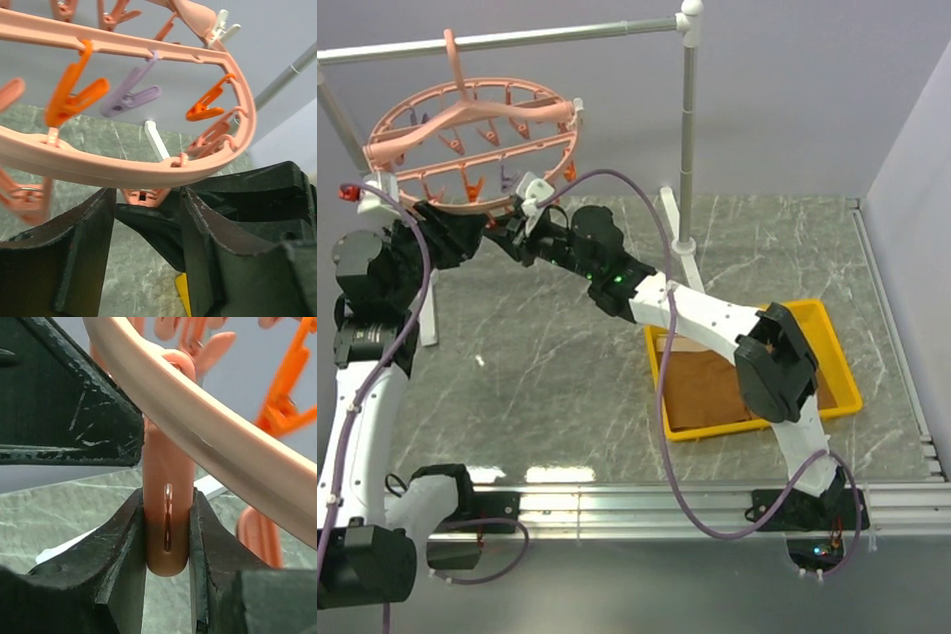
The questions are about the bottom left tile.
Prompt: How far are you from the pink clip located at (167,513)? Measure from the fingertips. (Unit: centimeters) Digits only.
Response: 2.9

